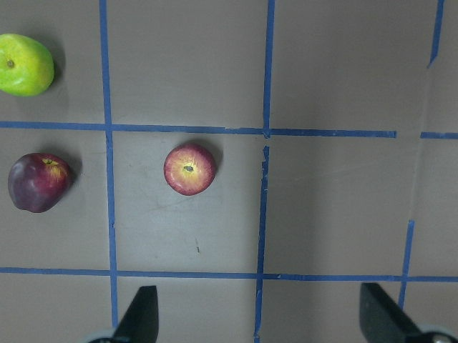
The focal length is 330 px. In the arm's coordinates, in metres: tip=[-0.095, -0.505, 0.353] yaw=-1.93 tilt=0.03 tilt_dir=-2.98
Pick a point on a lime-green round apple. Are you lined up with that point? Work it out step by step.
Lime-green round apple: at (26, 60)
Going straight down, the gripper lands at: (237, 178)
Gap right in the picture ≈ -0.271 m
Gap up in the picture ≈ 0.172 m
Picture right, in the arm's axes = (cos(yaw), sin(yaw)) = (cos(-1.93), sin(-1.93)) = (-0.352, -0.936)
Picture up, in the arm's axes = (-sin(yaw), cos(yaw)) = (0.936, -0.352)
Move = gap right · picture right + gap up · picture up = -0.271 · (-0.352, -0.936) + 0.172 · (0.936, -0.352) = (0.256, 0.193) m
Goal = tip + move = (-0.095, -0.505) + (0.256, 0.193) = (0.161, -0.312) m
Length of the move = √(0.256² + 0.193²) = 0.321 m
Lined up (within 0.02 m)? 0.321 ≥ 0.02, so no
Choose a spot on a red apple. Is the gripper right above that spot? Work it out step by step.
Red apple: at (40, 176)
Going straight down, the gripper lands at: (237, 178)
Gap right in the picture ≈ -0.268 m
Gap up in the picture ≈ 0.019 m
Picture right, in the arm's axes = (cos(yaw), sin(yaw)) = (cos(-1.93), sin(-1.93)) = (-0.352, -0.936)
Picture up, in the arm's axes = (-sin(yaw), cos(yaw)) = (0.936, -0.352)
Move = gap right · picture right + gap up · picture up = -0.268 · (-0.352, -0.936) + 0.019 · (0.936, -0.352) = (0.112, 0.244) m
Goal = tip + move = (-0.095, -0.505) + (0.112, 0.244) = (0.017, -0.261) m
Length of the move = √(0.112² + 0.244²) = 0.268 m
Lined up (within 0.02 m)? 0.268 ≥ 0.02, so no
